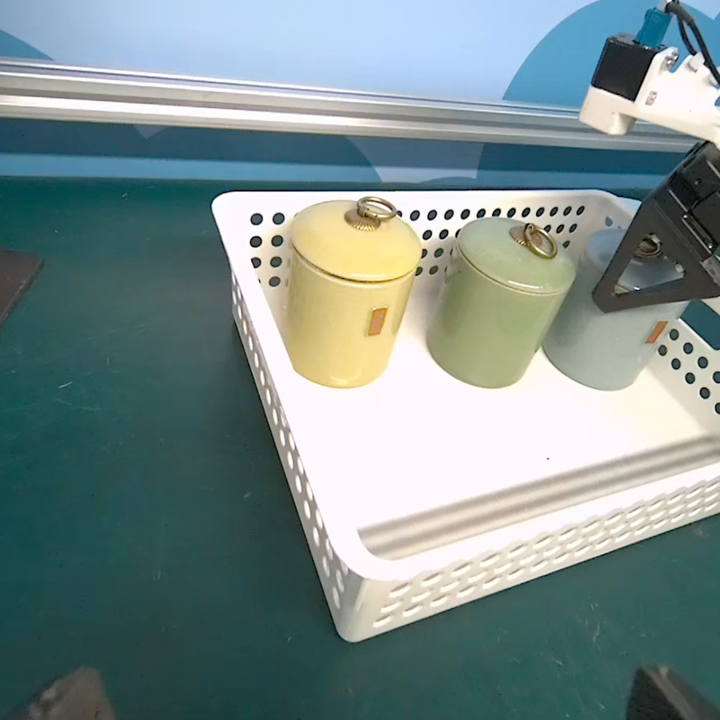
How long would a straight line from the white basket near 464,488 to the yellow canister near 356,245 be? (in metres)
The estimated distance from the yellow canister near 356,245 to the white basket near 464,488 is 0.143 metres.
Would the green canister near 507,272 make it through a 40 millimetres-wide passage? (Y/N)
N
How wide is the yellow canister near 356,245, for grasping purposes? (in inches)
The width across the yellow canister near 356,245 works out to 2.8 inches.
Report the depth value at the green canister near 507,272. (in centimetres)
The green canister near 507,272 is at a depth of 32.4 centimetres.
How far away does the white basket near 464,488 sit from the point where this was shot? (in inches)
The white basket near 464,488 sits 12.4 inches from the camera.
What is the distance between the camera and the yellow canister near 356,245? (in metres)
Along the camera's viewing axis, the yellow canister near 356,245 is 0.303 metres out.
